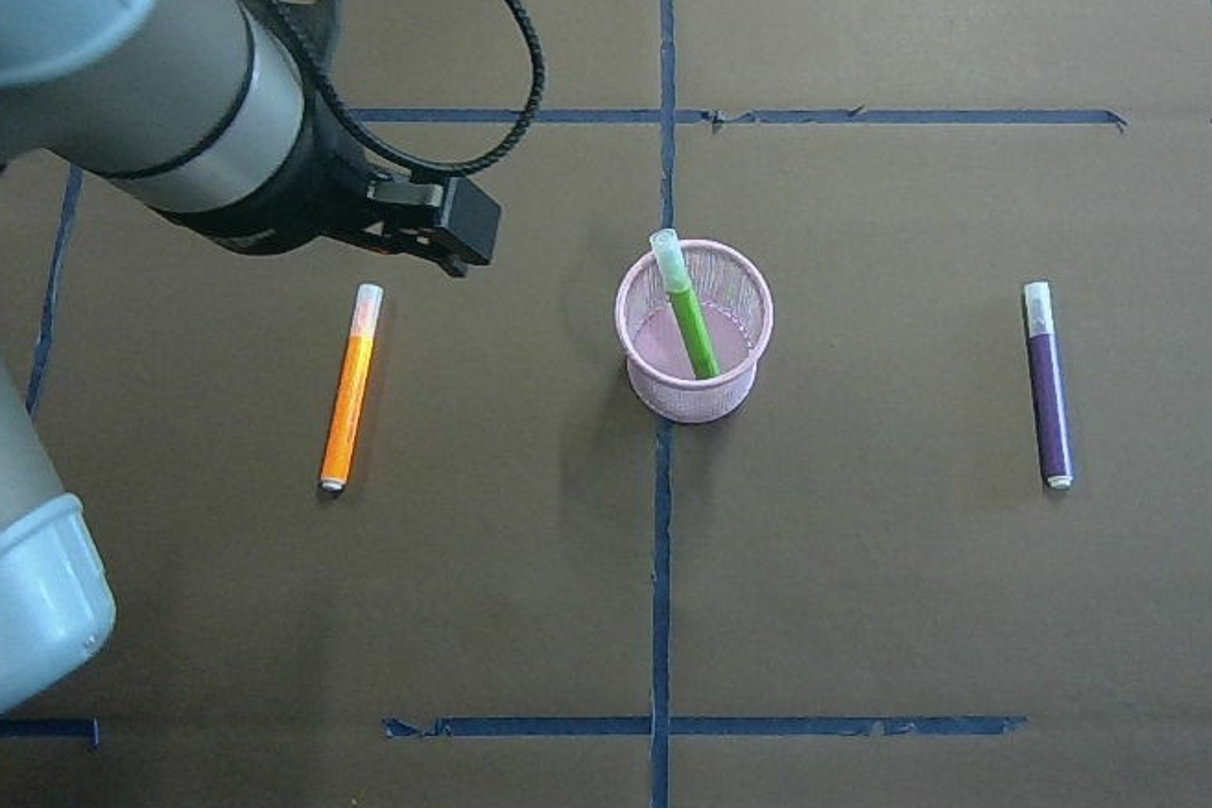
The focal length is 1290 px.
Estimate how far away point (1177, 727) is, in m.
0.76
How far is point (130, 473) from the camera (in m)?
0.80
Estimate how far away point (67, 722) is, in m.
0.76
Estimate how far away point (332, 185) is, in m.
0.49
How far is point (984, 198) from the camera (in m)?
0.88
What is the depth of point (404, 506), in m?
0.80
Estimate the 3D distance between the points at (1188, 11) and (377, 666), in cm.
71.0
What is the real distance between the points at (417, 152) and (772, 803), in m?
0.48
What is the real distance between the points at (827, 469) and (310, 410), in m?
0.33
